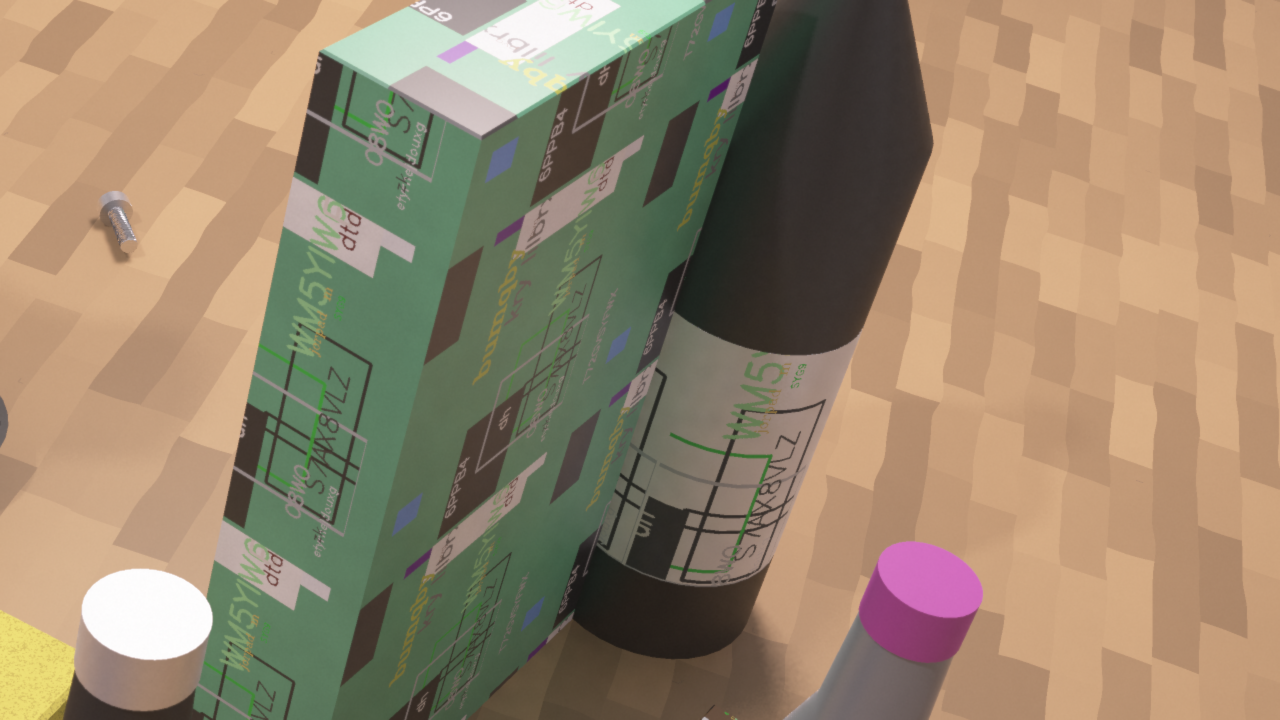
The camera sees the point at (744, 490) at a depth of 872 mm.
The point at (704, 557) lies at a distance from the bolt located at (118, 218) of about 334 mm.
The camera sees the point at (1083, 658) at a depth of 990 mm.
The bolt located at (118, 218) sits deeper in the scene than the point at (217, 685), by 292 mm.
Of the point at (704, 557) and the point at (211, 706), the camera is farther from the point at (704, 557).
